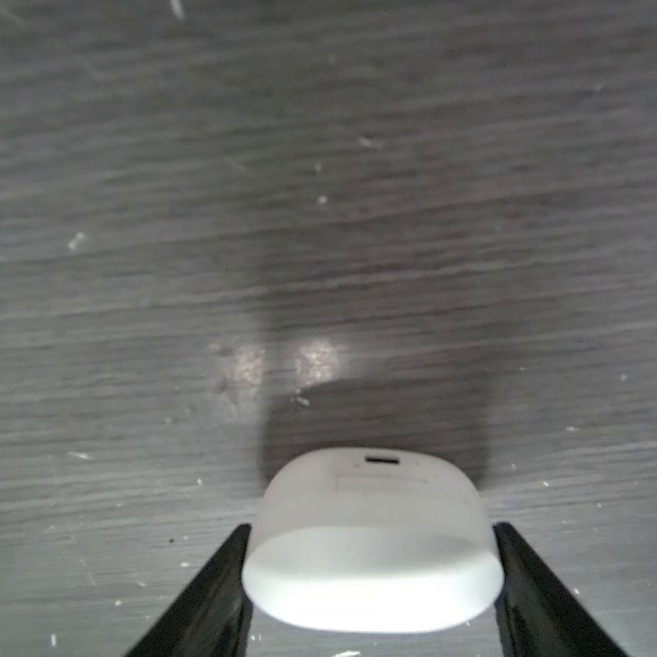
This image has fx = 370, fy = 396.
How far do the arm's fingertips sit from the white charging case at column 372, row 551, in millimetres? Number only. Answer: 18
